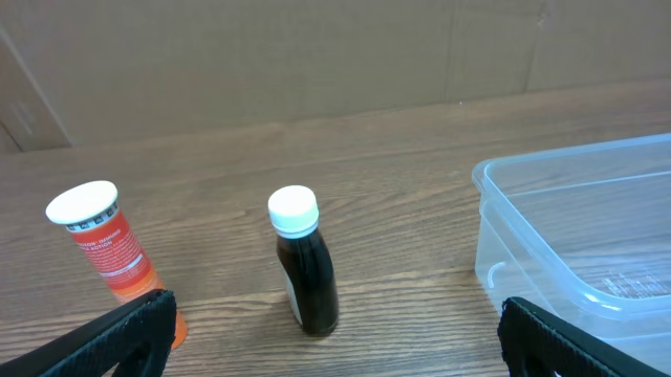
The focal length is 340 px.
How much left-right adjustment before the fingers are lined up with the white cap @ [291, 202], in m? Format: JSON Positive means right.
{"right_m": -0.026}
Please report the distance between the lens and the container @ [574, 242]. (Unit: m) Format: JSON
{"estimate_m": 0.290}
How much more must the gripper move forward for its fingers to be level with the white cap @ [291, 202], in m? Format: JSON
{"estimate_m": 0.110}
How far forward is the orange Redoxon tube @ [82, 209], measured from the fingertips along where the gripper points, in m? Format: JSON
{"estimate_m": 0.086}
